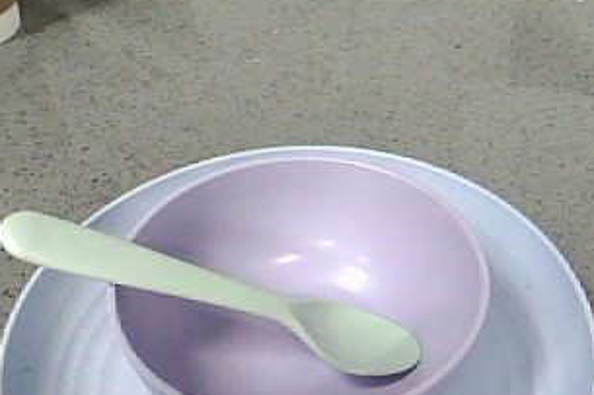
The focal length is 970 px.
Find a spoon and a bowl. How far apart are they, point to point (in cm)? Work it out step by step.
Spoon: pixel (351, 337), depth ≈ 37.9 cm
Bowl: pixel (295, 224), depth ≈ 41.0 cm
Offset across the image ≈ 5.3 cm
Depth offset = 41.0 - 37.9 = 3.1 cm
Straight-line distance = √(offset across the image² + depth offset²) = √(5.3² + 3.1²) = 6.1 cm
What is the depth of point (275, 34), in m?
0.580
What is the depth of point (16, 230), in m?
0.328
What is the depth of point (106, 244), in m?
0.346
